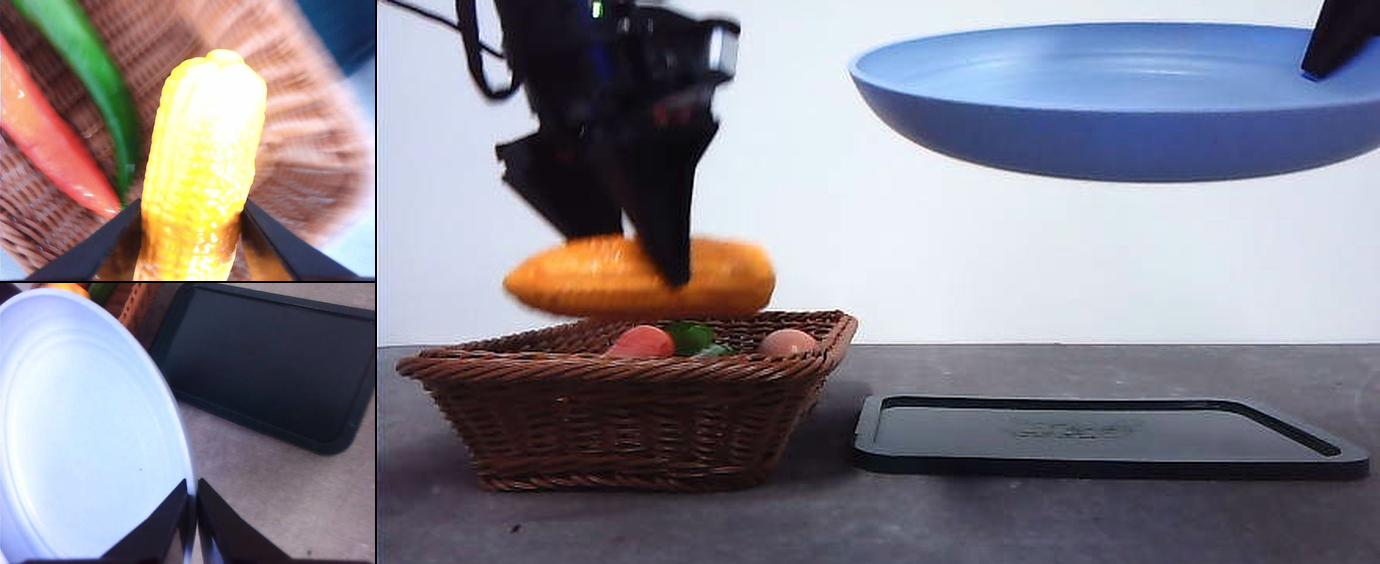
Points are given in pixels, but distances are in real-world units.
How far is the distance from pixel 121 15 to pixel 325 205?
0.614 ft

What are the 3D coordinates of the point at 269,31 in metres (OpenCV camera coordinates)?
(0.044, -0.063, 0.152)

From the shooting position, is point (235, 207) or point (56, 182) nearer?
point (235, 207)

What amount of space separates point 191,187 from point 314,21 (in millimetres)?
186

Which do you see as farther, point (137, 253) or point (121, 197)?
point (121, 197)

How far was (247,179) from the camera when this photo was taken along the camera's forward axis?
0.340 feet

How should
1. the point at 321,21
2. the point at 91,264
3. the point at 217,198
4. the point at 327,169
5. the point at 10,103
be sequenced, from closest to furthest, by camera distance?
the point at 91,264 → the point at 217,198 → the point at 10,103 → the point at 327,169 → the point at 321,21

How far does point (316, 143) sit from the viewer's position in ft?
0.576

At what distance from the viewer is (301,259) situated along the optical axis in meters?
0.072

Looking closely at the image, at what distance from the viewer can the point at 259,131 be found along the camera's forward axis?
0.106 metres

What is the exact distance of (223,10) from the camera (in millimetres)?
163

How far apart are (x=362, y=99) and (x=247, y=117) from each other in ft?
0.600

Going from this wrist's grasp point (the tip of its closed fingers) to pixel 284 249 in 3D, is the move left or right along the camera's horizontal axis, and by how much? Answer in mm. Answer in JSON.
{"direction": "right", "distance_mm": 26}

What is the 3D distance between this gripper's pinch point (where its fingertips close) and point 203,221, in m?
0.026

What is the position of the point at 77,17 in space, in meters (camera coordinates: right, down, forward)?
(-0.068, -0.074, 0.160)

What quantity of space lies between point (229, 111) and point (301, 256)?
0.049 m

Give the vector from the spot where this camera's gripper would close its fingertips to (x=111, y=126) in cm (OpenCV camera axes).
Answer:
(-5.3, -3.9, 5.1)

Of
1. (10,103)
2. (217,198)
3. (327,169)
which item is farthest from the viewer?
(327,169)

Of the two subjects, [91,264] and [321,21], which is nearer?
[91,264]

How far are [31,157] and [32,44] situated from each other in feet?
0.240

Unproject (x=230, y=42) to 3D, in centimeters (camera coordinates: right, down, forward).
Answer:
(2.5, -6.4, 17.2)

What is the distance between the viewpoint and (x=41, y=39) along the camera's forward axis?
172 millimetres

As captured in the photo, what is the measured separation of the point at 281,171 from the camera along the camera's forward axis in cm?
20.2

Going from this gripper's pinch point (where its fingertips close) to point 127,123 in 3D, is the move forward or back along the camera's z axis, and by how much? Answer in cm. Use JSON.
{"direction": "forward", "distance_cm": 5.3}

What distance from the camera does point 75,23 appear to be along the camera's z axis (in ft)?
0.518

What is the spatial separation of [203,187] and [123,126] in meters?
0.099

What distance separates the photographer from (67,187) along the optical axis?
17.4 cm
